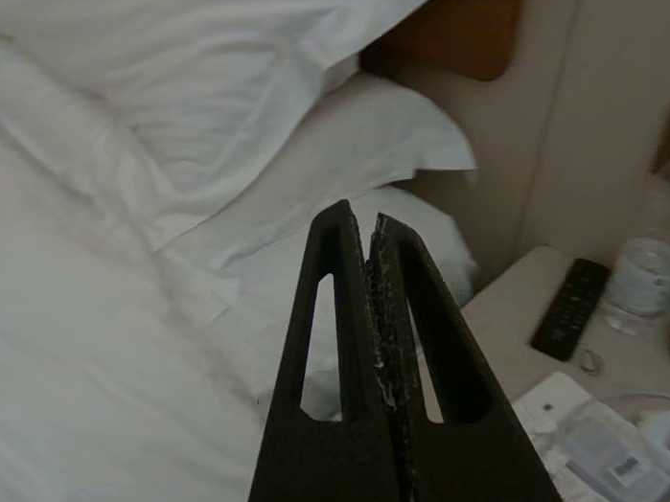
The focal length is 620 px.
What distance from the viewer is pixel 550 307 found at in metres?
0.749

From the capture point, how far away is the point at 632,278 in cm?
69.4

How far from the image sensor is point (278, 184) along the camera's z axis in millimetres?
686

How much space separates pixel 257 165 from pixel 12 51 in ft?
1.676

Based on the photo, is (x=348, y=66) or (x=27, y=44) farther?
(x=27, y=44)

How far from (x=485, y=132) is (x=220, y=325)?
0.443 meters

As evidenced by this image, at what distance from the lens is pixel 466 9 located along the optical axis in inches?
28.55

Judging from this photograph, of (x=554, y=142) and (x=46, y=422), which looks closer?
(x=46, y=422)

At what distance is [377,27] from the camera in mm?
643

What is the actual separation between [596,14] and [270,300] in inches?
17.93

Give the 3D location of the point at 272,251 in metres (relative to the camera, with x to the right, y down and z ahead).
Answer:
(-0.070, 0.001, 0.689)

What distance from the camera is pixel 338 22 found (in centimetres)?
63.2

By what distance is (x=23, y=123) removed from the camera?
0.790 meters

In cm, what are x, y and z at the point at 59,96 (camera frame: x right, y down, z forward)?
(-35.8, -20.1, 80.2)

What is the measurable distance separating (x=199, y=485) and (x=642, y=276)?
0.510 metres

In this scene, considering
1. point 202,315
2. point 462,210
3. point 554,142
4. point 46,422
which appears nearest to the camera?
point 46,422

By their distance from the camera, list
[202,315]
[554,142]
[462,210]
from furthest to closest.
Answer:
[462,210] → [554,142] → [202,315]

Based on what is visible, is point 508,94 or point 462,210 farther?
point 462,210

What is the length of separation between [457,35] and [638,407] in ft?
1.530

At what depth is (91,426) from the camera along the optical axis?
0.456 meters

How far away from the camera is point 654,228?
2.168 ft

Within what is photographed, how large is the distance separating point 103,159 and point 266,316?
0.267 m

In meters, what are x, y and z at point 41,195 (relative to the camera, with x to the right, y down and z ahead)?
(-0.294, -0.055, 0.615)
